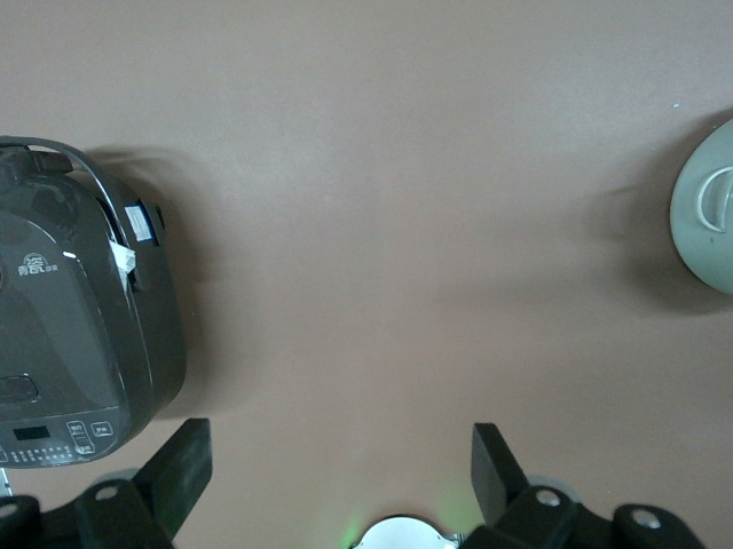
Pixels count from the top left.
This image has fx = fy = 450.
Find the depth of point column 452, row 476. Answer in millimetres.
699 mm
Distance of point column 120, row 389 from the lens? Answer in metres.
0.503 m
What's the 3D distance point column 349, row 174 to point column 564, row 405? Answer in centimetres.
46.8 cm
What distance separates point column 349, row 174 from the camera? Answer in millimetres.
611 mm
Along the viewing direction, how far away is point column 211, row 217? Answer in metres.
0.632 m
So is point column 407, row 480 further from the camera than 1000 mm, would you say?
no
